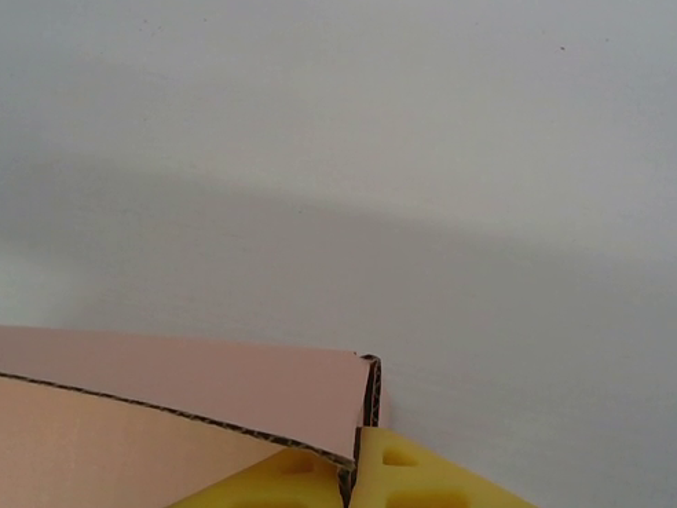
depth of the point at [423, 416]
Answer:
20.0 centimetres
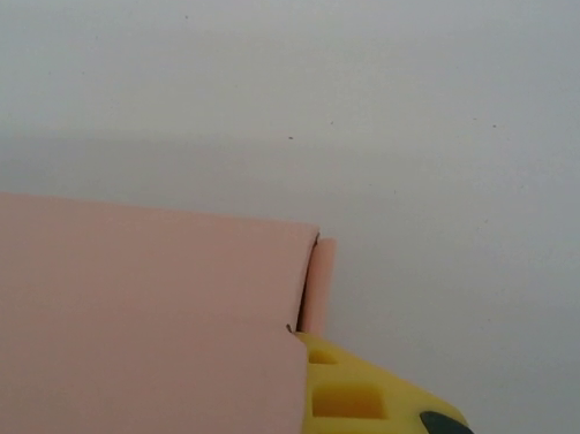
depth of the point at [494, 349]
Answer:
16.9 centimetres
